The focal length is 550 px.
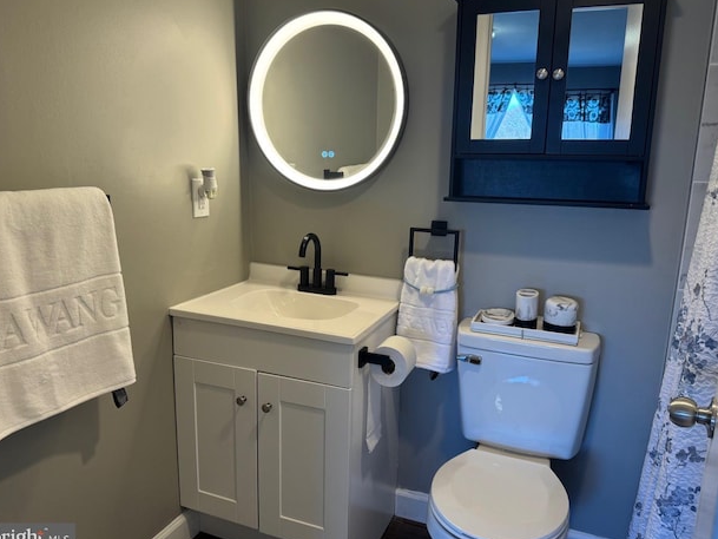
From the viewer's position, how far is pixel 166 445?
1881 mm

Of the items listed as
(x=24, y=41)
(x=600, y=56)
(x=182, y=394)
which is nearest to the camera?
(x=24, y=41)

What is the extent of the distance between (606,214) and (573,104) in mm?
358

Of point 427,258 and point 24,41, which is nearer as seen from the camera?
point 24,41

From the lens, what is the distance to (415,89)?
1.88m

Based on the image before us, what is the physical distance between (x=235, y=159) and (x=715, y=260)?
5.12 feet

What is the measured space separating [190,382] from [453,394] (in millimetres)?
930

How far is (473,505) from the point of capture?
1517 mm

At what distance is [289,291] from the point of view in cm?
209

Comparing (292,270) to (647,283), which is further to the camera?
(292,270)

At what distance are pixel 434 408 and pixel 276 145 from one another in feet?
3.77

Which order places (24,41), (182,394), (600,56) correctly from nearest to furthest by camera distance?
(24,41) < (600,56) < (182,394)

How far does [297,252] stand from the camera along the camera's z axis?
2.15 m

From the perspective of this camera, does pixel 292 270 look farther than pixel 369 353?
Yes

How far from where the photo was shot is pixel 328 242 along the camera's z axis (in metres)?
2.10

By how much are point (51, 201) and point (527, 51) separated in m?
1.37

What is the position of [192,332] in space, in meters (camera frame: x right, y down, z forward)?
(-0.55, 0.21, 1.82)

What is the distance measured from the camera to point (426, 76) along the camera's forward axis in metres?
1.86

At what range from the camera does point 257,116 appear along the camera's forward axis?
206 centimetres

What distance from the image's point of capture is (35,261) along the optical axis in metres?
1.27

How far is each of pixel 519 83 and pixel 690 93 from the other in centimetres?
48

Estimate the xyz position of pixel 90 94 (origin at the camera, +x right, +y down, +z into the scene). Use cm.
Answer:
(-71, -46, 147)

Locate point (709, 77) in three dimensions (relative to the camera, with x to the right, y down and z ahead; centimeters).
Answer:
(98, -54, 154)
